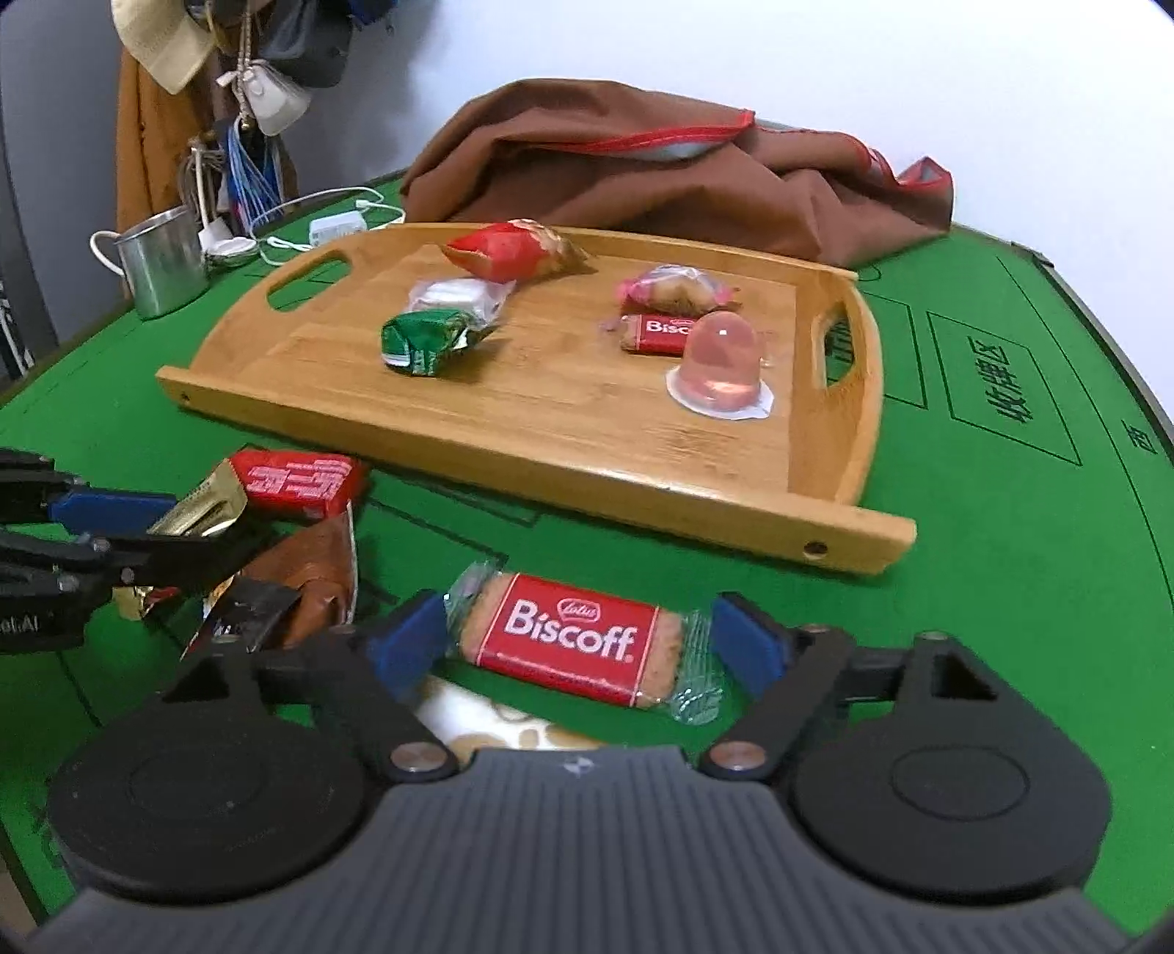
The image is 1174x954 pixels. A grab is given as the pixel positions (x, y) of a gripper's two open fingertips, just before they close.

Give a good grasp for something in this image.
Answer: [[657, 360], [784, 390]]

